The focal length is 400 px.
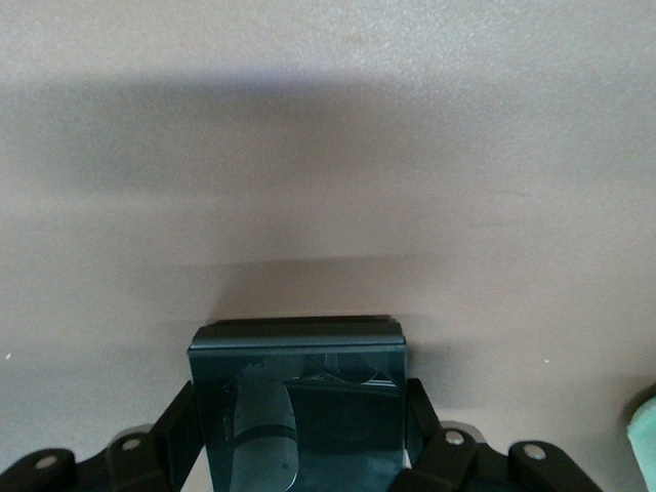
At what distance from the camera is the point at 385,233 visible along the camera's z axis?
0.428ft

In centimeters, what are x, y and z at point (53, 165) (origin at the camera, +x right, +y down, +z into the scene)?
(-8.6, -2.5, 12.2)

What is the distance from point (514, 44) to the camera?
11.0 cm

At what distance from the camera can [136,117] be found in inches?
4.59

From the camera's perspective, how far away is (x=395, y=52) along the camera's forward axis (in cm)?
11.1

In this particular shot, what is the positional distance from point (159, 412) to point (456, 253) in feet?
0.428

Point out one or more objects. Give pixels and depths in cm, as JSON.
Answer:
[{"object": "black glossy phone", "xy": [309, 370], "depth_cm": 12.8}]

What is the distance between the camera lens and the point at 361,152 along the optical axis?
0.121 metres

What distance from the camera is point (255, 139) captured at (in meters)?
0.119

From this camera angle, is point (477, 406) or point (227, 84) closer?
point (227, 84)

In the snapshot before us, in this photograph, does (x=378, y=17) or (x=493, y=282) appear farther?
(x=493, y=282)

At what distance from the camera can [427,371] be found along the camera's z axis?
151 mm

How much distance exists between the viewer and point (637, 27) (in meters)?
0.109

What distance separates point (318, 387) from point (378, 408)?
0.070 ft

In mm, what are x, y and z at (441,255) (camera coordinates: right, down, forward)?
(37, 3, 134)

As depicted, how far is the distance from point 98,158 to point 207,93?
4.0 cm

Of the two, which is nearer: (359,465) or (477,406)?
(359,465)

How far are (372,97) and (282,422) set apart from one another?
10.8 centimetres
